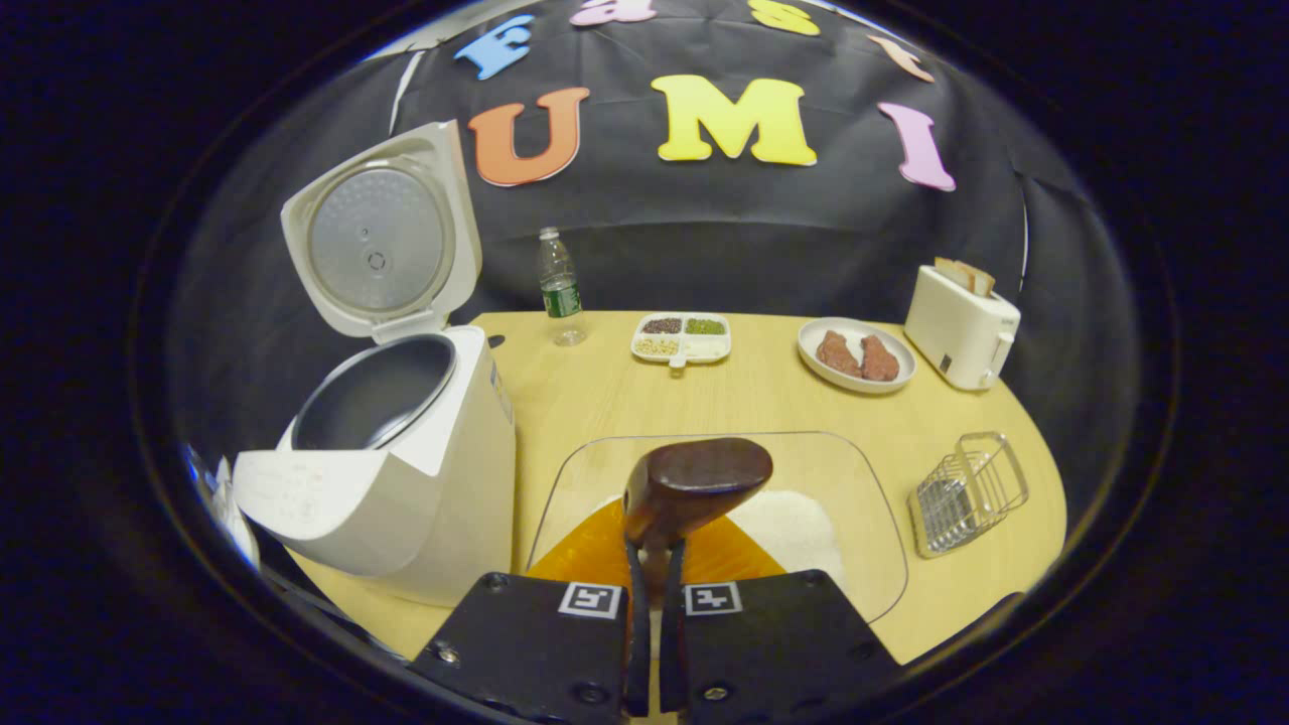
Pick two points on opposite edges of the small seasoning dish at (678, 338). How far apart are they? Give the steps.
Real size ≈ 17.0 cm
Opposite edges: (631, 340), (731, 340)
Size in the image = 731 − 631 = 100 px
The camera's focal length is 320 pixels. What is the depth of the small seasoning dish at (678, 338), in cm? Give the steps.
Distance from the camera = focal length × real size ÷ size in the image = 320 × 17.0 ÷ 100 = 54.4 cm
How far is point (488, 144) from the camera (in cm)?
55.3
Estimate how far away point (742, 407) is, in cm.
40.1
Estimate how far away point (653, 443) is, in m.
0.359
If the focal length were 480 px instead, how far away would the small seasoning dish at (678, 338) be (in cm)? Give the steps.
Distance from the camera = focal length × real size ÷ size in the image = 480 × 17.0 ÷ 100 = 81.6 cm
